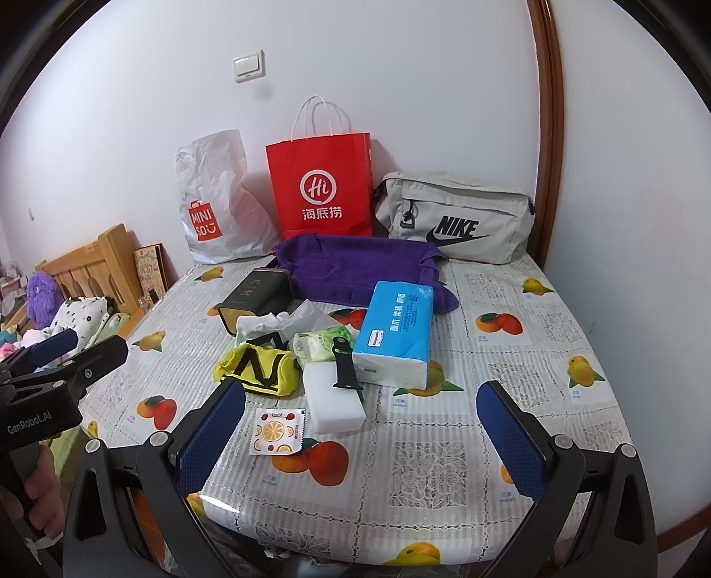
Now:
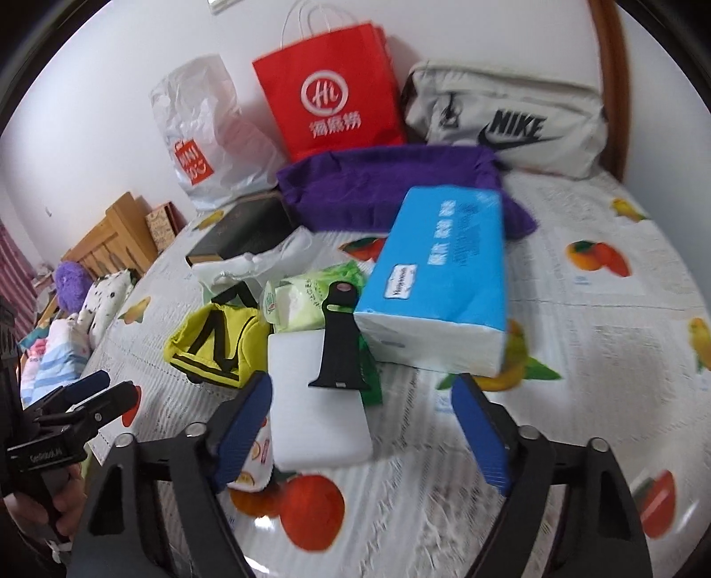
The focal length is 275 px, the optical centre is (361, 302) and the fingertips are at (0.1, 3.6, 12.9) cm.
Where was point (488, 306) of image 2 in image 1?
[418, 351]
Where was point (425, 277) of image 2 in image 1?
[387, 336]
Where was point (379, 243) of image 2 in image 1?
[355, 314]
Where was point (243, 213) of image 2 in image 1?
[262, 281]
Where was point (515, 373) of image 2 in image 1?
[436, 388]
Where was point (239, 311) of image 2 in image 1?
[268, 350]
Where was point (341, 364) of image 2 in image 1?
[348, 377]
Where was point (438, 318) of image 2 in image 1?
[394, 356]
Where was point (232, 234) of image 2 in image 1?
[258, 297]
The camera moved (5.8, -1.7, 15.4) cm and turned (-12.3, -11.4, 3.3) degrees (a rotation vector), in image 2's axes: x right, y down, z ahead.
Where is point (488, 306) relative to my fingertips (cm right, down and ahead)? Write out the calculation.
Same point in image 1: (418, 351)
Lens distortion: too large to triangulate
Depth: about 13.7 cm
Right of the camera: about 6.8 cm
Down from the camera: about 0.2 cm
Offset = (right, down, depth) - fingertips = (6.8, 0.2, 13.7) - (0.1, 3.6, 12.9) = (6.7, -3.4, 0.8) cm
Would closing now pinch that exact spot? no
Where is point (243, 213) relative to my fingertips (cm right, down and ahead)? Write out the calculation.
Same point in image 1: (262, 281)
Lens distortion: too large to triangulate
Depth: about 29.1 cm
Right of the camera: about -14.0 cm
Down from the camera: about -10.5 cm
Offset = (right, down, depth) - fingertips = (-14.0, -10.5, 29.1) - (0.1, 3.6, 12.9) = (-14.1, -14.1, 16.2) cm
Would closing now pinch that exact spot? no
